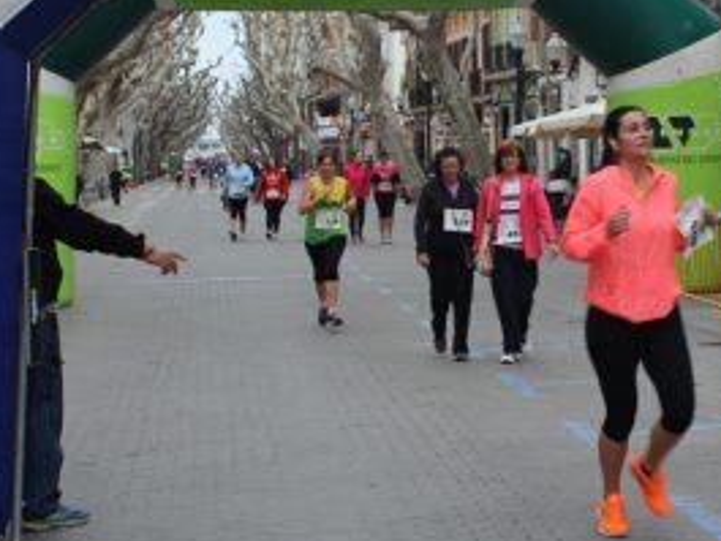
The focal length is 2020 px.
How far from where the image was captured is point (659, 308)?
8554 millimetres

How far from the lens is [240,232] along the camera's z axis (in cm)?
4057

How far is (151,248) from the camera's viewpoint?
29.7ft

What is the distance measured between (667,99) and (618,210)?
41.9ft

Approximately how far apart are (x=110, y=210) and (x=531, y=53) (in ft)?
48.1

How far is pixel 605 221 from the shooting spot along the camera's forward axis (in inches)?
336

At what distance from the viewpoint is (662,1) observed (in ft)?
66.9

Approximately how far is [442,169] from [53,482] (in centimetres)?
806

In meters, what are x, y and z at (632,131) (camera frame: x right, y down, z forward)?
(1.16, -0.59, 8.54)

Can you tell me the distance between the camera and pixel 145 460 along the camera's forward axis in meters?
11.3

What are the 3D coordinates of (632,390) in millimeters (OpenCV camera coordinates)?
(1159, 512, 8576)

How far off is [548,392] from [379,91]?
37412 mm

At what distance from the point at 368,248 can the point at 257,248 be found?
202 cm

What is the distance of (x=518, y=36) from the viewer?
4132 centimetres

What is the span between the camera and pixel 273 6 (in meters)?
19.8

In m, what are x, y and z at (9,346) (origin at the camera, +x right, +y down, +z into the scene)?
(-1.48, 0.32, 8.72)

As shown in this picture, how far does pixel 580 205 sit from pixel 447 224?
795 cm

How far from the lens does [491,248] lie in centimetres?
1599
